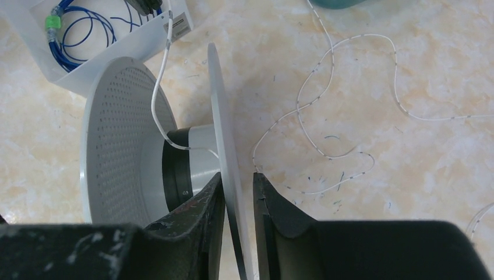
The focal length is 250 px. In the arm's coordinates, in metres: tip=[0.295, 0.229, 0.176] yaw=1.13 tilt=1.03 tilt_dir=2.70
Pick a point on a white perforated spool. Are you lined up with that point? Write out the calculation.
White perforated spool: at (119, 126)
Going straight down, the gripper lands at: (240, 179)
Error right in the image ≈ -0.073 m
Error up in the image ≈ 0.029 m
Image right, in the arm's axes = (cos(yaw), sin(yaw)) = (cos(1.13), sin(1.13)) = (0.427, 0.904)
Image up, in the arm's axes = (-sin(yaw), cos(yaw)) = (-0.904, 0.427)
Move = error right × image right + error up × image up = -0.073 × (0.427, 0.904) + 0.029 × (-0.904, 0.427) = (-0.057, -0.054) m
Goal = tip + move = (0.295, 0.229) + (-0.057, -0.054) = (0.238, 0.175) m
Distance to move = √((-0.057)² + (-0.054)²) = 0.079 m
Lined up (within 0.02 m)? 0.079 ≥ 0.02, so no
